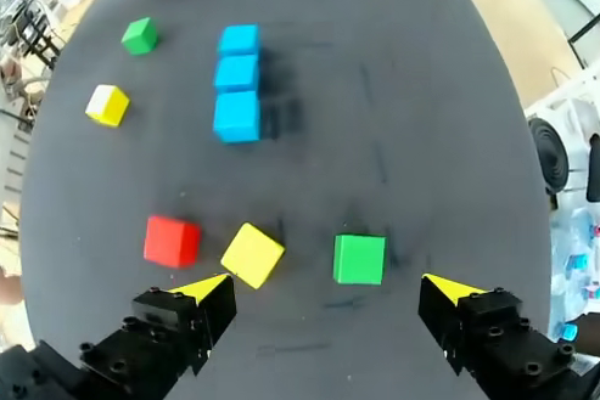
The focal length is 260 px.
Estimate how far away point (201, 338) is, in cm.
6.6
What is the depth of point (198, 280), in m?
0.170
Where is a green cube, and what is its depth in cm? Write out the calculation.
Position in the image: (359, 258)
Edges: (357, 285), (361, 235)
Span in the image = √((361 - 357)² + (285 - 235)²) = 50 px
Real span ≈ 3.3 cm
Distance from the camera = focal length × real span / span in the image = 260 × 3.3 / 50 = 17.2 cm
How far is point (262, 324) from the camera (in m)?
0.170
